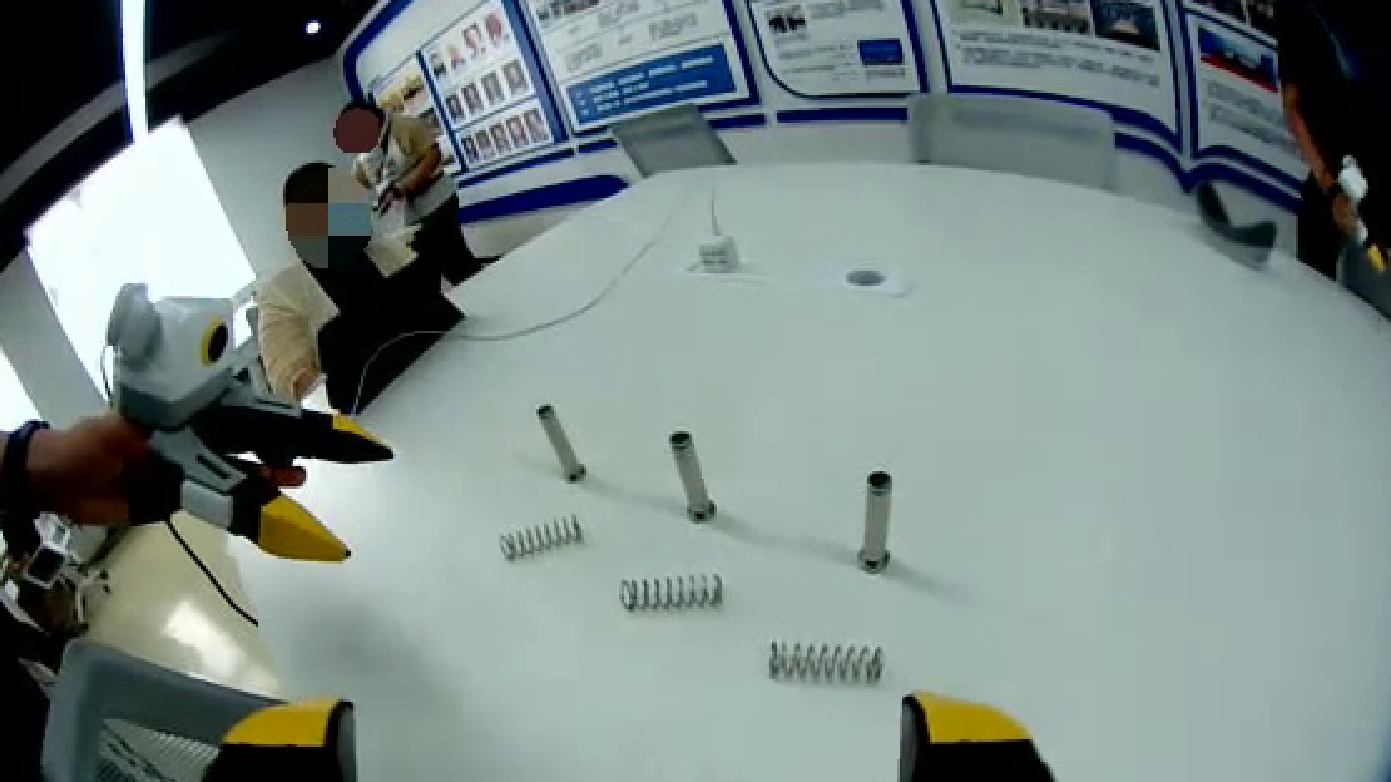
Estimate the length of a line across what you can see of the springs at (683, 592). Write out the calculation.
Real size ≈ 5.4 cm
Opposite edges: (620, 592), (723, 592)
Size in pixels = 723 - 620 = 103 px
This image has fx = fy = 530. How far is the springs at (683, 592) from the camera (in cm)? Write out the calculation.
Depth = focal length * real size / size in pixels = 530 * 5.4 / 103 = 27.8 cm
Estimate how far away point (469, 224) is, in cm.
370.4
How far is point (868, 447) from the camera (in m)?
0.303
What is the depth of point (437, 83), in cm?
281.3
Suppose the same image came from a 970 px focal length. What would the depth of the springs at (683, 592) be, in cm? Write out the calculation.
Depth = focal length * real size / size in pixels = 970 * 5.4 / 103 = 50.9 cm
